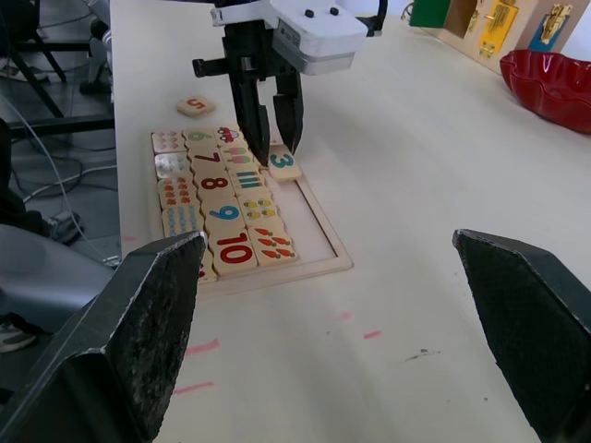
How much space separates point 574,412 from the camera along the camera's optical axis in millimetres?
60

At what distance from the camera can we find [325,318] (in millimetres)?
220

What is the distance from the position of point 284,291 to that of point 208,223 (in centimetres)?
7.6

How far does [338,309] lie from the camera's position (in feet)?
0.74

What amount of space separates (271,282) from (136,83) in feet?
1.05

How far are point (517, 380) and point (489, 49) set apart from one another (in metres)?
0.67

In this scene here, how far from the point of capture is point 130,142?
33.1 cm

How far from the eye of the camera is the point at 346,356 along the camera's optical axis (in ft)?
0.67

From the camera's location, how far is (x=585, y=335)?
0.06 m

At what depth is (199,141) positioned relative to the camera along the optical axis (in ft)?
1.10

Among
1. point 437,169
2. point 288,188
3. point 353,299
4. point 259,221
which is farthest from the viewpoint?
point 437,169

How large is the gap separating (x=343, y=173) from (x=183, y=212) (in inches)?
5.85

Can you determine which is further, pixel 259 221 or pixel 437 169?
pixel 437 169

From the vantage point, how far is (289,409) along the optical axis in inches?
7.07

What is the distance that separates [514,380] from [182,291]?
76 millimetres

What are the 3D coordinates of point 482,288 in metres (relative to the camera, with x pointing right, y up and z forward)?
(0.046, -0.017, 0.088)

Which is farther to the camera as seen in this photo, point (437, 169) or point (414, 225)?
point (437, 169)

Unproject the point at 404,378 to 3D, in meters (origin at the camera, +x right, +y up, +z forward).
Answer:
(0.060, -0.088, 0.198)

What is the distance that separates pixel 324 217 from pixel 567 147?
1.144 feet

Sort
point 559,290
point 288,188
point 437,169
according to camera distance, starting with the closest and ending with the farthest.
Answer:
1. point 559,290
2. point 288,188
3. point 437,169

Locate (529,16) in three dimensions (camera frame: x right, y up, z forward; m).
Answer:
(0.349, 0.304, 0.528)

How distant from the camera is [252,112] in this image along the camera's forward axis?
28.0 cm
